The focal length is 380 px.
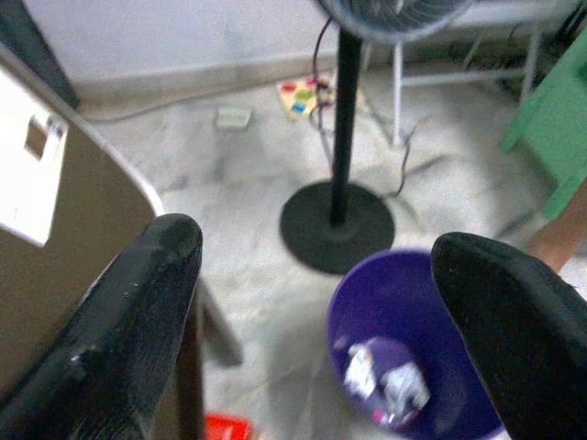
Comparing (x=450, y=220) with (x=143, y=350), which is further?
(x=450, y=220)

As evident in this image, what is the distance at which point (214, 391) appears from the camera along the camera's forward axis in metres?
0.741

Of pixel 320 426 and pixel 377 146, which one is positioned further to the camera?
pixel 377 146

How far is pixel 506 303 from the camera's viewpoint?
0.071 m

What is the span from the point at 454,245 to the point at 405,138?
43.40 inches

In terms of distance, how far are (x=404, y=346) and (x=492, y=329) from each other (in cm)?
73.4

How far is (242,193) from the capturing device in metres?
1.013

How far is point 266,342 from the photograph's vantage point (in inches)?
31.32

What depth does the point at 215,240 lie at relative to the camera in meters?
0.931

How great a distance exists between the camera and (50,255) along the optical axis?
18.8 centimetres

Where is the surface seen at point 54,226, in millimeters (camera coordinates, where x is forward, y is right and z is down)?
(197, -129, 4)

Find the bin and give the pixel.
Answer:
(404, 313)

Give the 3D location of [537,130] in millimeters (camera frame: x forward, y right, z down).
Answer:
(975, 633, -233)

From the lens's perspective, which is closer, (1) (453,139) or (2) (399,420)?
(2) (399,420)

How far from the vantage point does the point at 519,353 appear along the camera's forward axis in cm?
6.8

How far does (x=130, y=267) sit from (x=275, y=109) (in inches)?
47.34

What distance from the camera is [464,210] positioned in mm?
975
